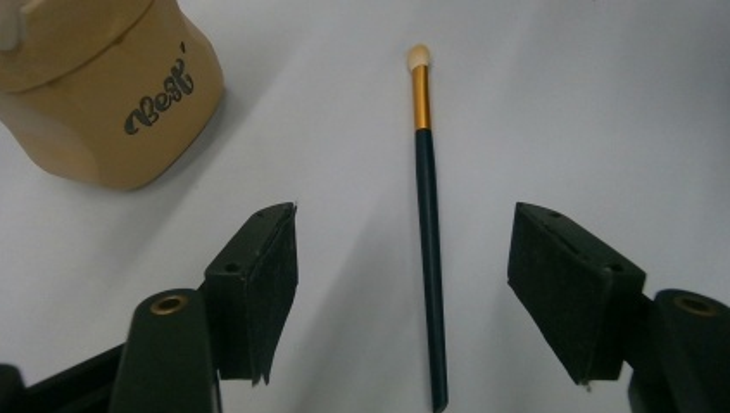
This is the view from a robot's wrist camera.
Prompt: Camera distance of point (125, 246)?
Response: It's 154mm away.

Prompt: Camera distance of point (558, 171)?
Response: It's 155mm away.

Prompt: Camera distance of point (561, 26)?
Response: It's 185mm away.

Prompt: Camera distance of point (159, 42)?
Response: It's 131mm away.

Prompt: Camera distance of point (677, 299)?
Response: It's 65mm away.

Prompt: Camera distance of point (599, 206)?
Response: It's 148mm away.

